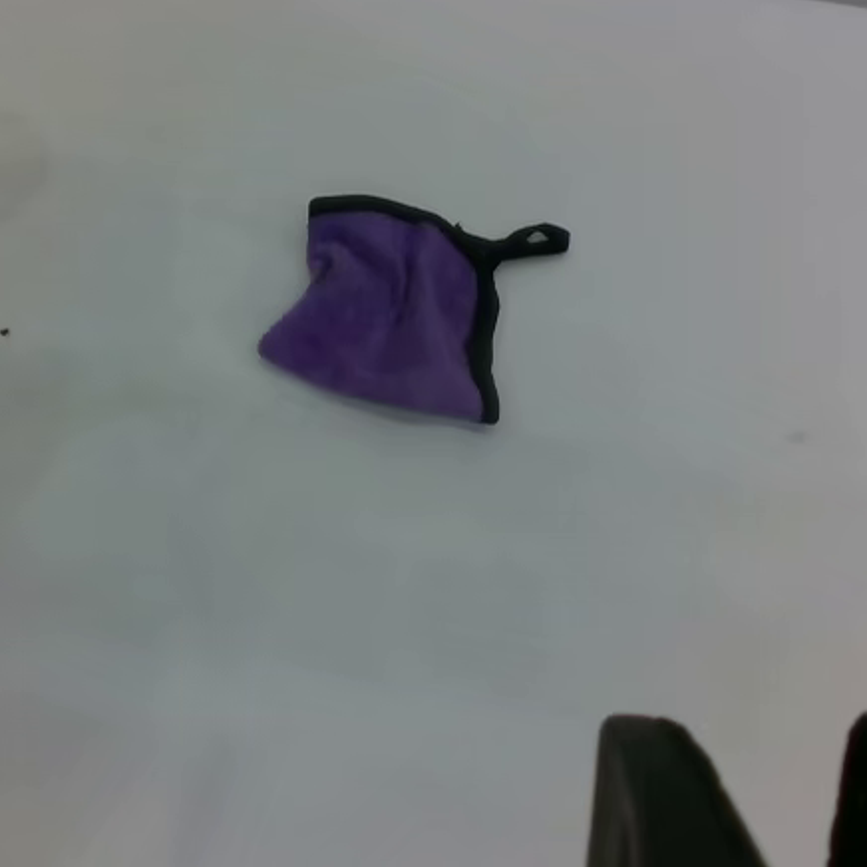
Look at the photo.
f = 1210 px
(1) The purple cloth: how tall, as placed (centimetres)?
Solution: It stands 2.2 centimeters high.
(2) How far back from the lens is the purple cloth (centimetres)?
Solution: Roughly 56.5 centimeters from the viewpoint.
